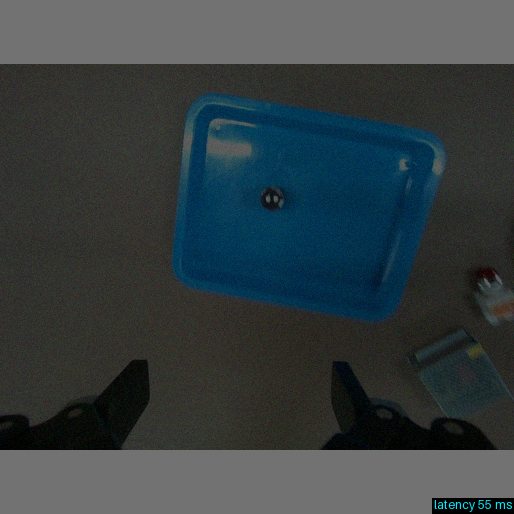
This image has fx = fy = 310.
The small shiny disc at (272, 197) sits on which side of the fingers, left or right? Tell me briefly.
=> The small shiny disc at (272, 197)? right.
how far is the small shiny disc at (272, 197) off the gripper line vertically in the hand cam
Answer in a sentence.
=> Shift 4.8 inches up to line up.
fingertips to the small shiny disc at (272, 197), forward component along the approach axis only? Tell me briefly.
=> Around 9.7 inches to go.
